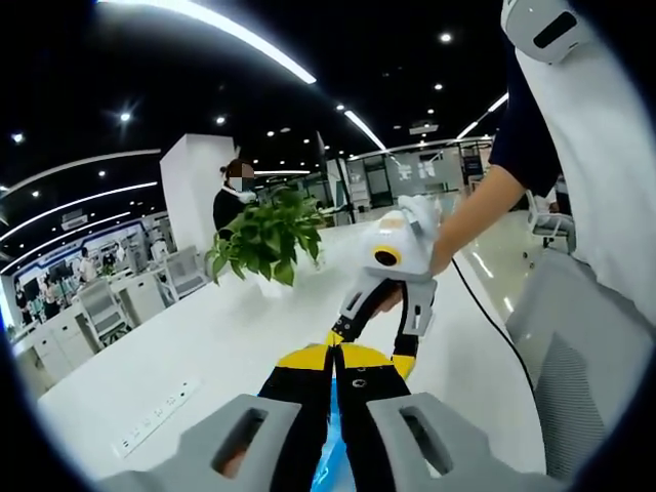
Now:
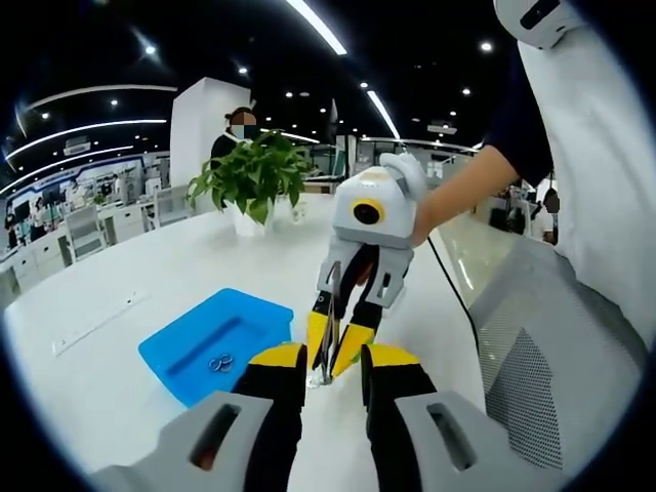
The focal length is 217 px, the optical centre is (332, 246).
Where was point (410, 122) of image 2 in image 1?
[392, 131]
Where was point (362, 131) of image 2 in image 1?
[348, 152]
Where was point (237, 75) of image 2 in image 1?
[216, 125]
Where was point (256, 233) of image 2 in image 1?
[284, 293]
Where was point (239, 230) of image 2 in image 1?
[265, 292]
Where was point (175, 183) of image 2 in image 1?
[182, 246]
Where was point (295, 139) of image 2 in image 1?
[286, 175]
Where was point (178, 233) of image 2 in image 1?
[203, 303]
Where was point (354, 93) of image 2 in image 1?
[332, 118]
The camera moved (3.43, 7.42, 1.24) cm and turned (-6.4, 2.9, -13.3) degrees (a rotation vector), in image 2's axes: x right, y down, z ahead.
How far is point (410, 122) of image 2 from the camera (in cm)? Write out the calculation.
Same point in image 1: (392, 131)
Lens distortion: too large to triangulate
Estimated depth ≈ 460.5 cm
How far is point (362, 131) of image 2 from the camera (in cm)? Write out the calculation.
Same point in image 1: (348, 152)
Lens distortion: too large to triangulate
Estimated depth ≈ 515.8 cm
